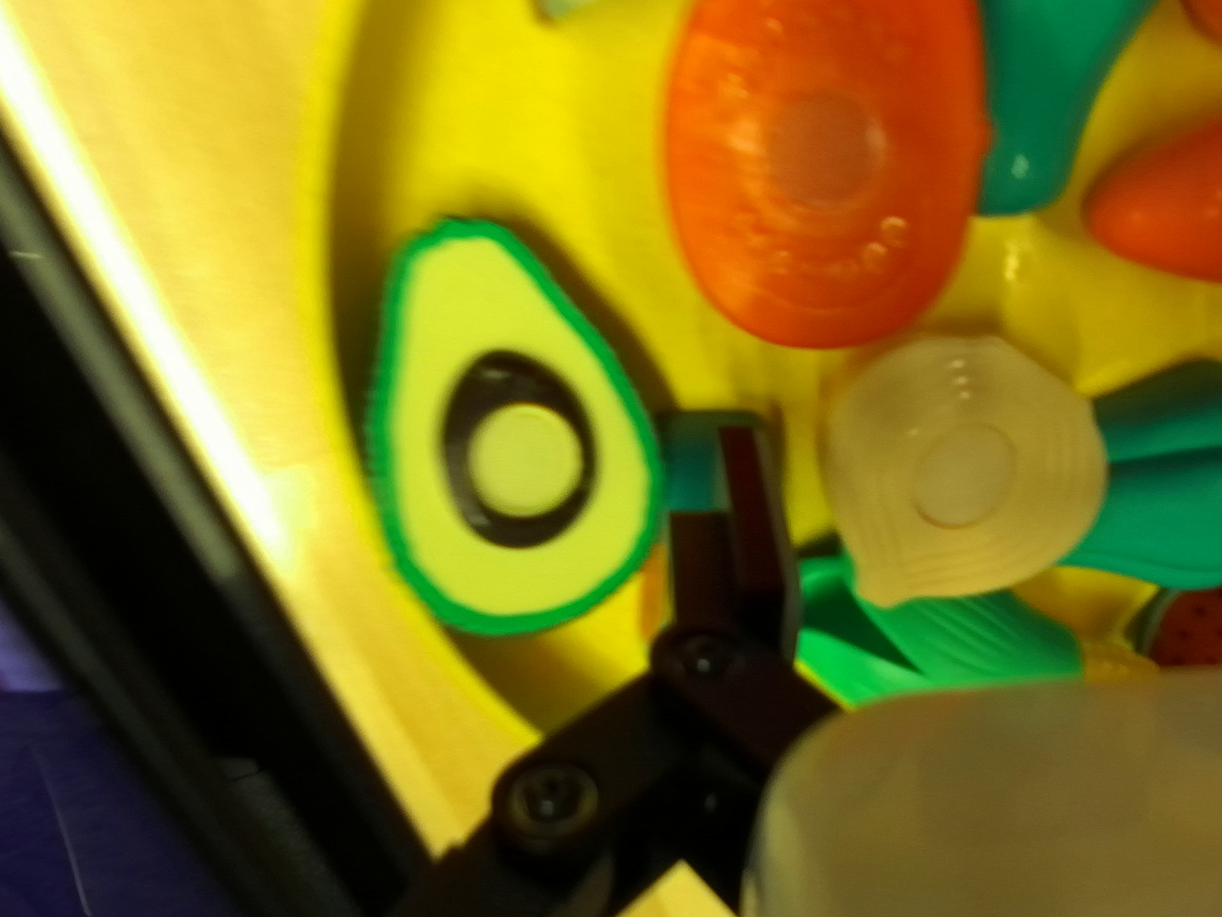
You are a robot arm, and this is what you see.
(1) Can I get the width of the beige slice at (970, 461)? Round it.
Solution: I'd say 5 centimetres.
(2) From this vantage point, how far off is the red-orange slice at (821, 166)? Round it.
Solution: I'd say 14 centimetres.
